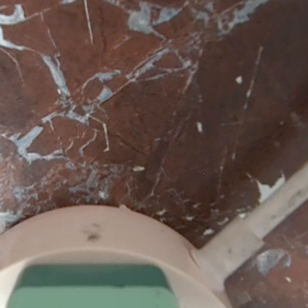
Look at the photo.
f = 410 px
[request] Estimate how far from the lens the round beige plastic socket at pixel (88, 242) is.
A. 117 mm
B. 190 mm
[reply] A. 117 mm
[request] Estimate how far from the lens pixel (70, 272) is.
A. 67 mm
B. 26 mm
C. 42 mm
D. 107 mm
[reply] D. 107 mm
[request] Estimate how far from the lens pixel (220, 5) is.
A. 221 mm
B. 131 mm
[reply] B. 131 mm
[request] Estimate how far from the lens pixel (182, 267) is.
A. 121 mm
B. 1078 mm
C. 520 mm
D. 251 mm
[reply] A. 121 mm
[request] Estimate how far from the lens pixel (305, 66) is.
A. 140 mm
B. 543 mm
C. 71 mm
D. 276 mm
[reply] A. 140 mm
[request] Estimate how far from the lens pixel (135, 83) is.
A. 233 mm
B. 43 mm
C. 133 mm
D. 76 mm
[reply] C. 133 mm
